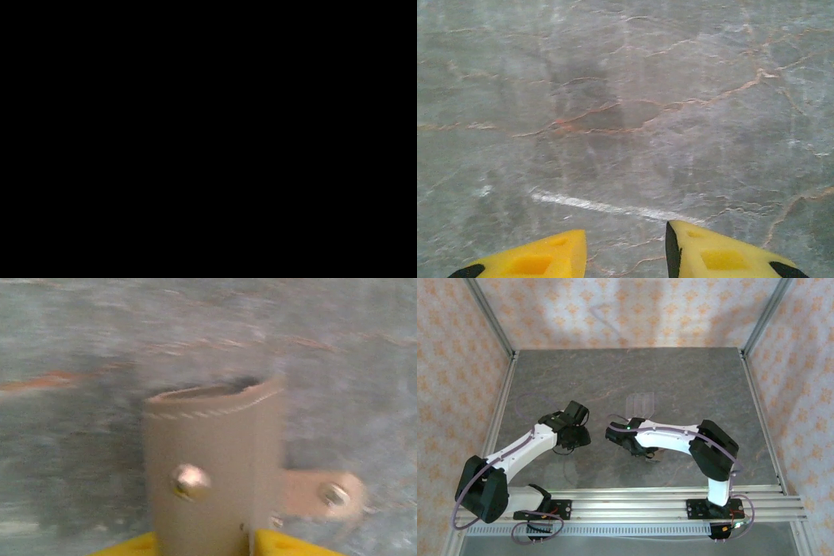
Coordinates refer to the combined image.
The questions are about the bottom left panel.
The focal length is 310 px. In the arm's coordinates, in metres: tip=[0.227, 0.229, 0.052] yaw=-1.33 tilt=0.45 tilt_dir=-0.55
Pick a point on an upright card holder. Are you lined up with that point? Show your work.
Upright card holder: pixel (212, 454)
Spot straight below the gripper: (215, 543)
Gap right in the image ≈ -0.007 m
Gap up in the image ≈ 0.033 m
Image right, in the arm's axes = (cos(yaw), sin(yaw)) = (cos(-1.33), sin(-1.33)) = (0.238, -0.971)
Image up, in the arm's axes = (-sin(yaw), cos(yaw)) = (0.971, 0.238)
Move = gap right × image right + gap up × image up = -0.007 × (0.238, -0.971) + 0.033 × (0.971, 0.238) = (0.030, 0.015) m
Goal = tip + move = (0.227, 0.229) + (0.030, 0.015) = (0.257, 0.244) m
Length of the move = √(0.030² + 0.015²) = 0.034 m
Lined up (within 0.02 m)? 0.034 ≥ 0.02, so no
